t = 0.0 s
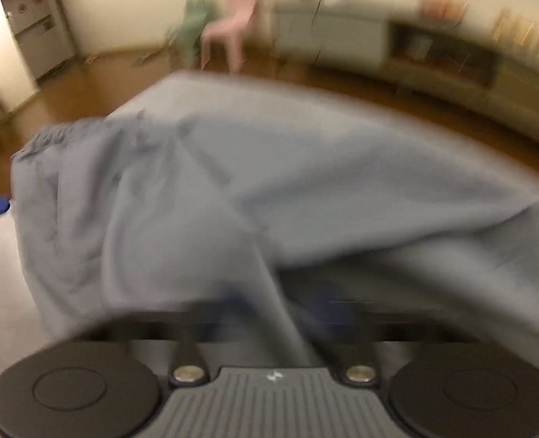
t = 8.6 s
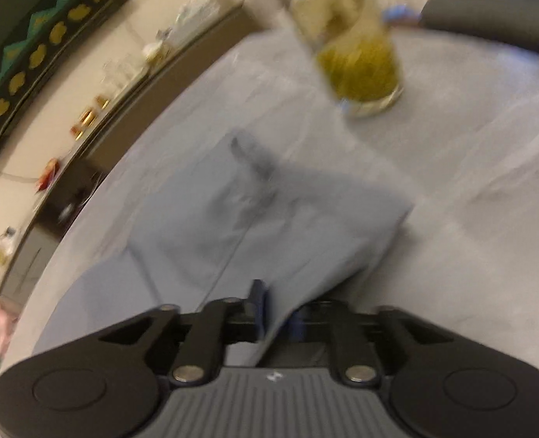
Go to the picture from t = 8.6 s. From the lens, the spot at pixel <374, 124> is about 0.2 metres away.
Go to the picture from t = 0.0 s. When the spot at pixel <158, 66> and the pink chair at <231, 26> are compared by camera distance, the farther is the spot at pixel <158, 66>.
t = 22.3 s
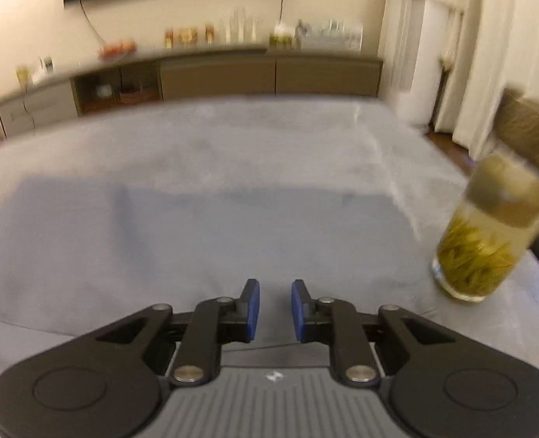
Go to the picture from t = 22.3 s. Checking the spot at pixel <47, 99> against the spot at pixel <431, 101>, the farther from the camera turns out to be the spot at pixel <431, 101>.
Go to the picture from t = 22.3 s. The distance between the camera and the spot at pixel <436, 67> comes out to 1.4 metres.
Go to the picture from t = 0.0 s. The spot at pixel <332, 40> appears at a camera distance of 1.2 metres.
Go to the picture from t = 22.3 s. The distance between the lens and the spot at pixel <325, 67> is 1.4 metres.
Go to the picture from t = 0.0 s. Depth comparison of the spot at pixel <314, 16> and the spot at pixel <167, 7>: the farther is the spot at pixel <167, 7>.
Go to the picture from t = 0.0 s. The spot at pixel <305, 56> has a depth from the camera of 1.4 metres.
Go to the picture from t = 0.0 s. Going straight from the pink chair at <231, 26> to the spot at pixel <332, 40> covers 0.9 metres.
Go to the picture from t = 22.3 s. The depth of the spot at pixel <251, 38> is 1.4 metres.
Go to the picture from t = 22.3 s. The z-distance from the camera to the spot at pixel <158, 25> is 1.4 metres.
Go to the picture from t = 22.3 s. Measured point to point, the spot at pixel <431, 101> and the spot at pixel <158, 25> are 1.8 metres apart.
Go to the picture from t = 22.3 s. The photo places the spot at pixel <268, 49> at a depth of 1.3 metres.
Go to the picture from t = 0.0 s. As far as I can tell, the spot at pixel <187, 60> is 2.2 metres from the camera.
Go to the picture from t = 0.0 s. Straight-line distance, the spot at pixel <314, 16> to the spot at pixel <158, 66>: 1.8 metres.
